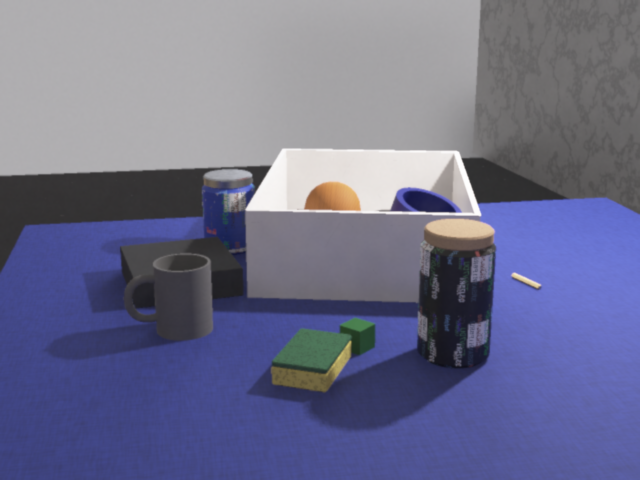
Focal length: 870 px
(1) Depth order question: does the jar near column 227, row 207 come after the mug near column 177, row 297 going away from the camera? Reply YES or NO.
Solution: YES.
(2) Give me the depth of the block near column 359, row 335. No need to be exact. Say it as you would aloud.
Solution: Ninety-seven centimetres.
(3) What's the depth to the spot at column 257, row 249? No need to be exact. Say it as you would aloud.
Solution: One hundred thirteen centimetres.
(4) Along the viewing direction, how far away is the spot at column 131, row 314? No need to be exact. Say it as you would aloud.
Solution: One hundred two centimetres.
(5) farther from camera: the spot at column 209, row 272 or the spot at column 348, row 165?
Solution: The spot at column 348, row 165.
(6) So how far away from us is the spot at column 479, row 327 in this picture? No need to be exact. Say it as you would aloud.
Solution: Ninety-three centimetres.
